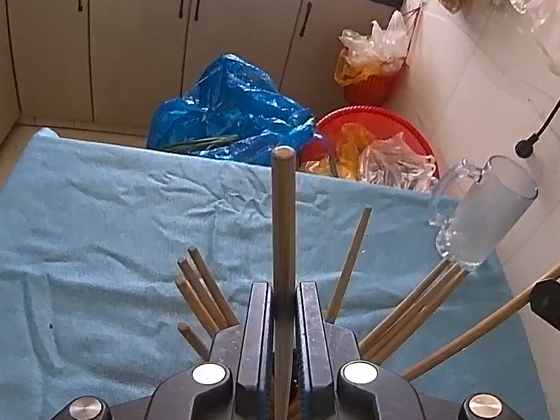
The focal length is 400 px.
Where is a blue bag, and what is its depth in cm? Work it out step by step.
Location: (234, 98)
Endpoints: (172, 98), (314, 121)
Apparent size = √((314 - 172)² + (121 - 98)²) = 144 px
Actual size ≈ 29.2 cm
Distance from the camera = focal length · actual size / apparent size = 400 · 29.2 / 144 = 81.1 cm
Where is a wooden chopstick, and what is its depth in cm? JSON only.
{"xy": [554, 275], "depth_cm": 16.7}
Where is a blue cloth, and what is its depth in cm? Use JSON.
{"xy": [64, 304], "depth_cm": 35.4}
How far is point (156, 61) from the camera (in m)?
1.370
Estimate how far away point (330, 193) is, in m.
0.569
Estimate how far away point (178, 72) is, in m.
1.414
